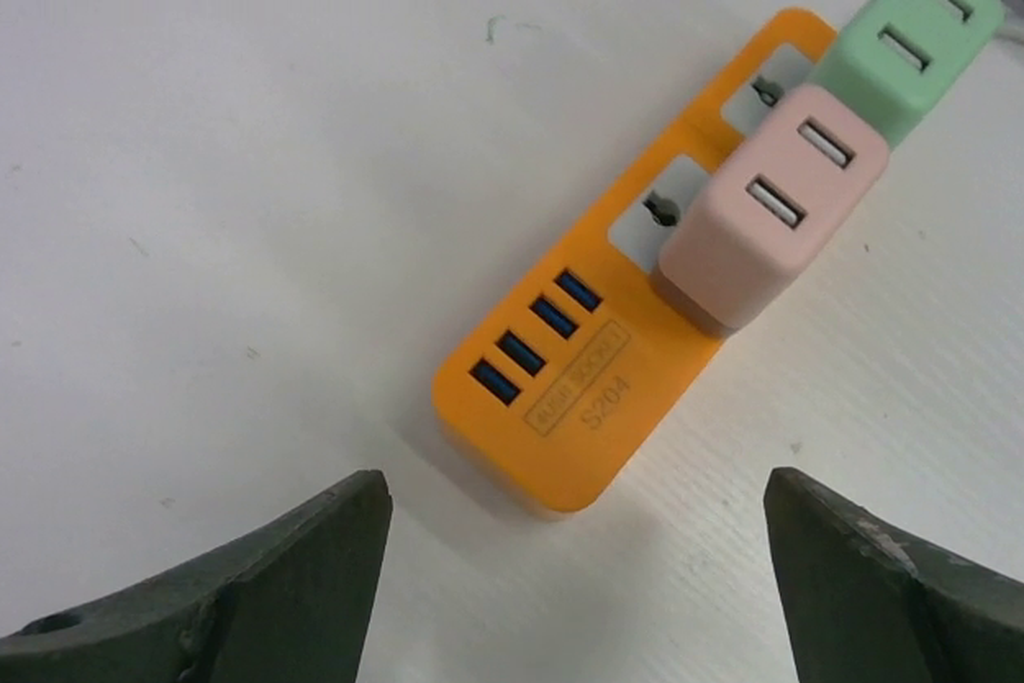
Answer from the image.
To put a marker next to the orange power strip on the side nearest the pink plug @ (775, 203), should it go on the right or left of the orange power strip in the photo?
Right

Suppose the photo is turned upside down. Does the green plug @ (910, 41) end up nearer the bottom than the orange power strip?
Yes

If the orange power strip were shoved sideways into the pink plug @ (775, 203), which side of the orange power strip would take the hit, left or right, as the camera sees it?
Right

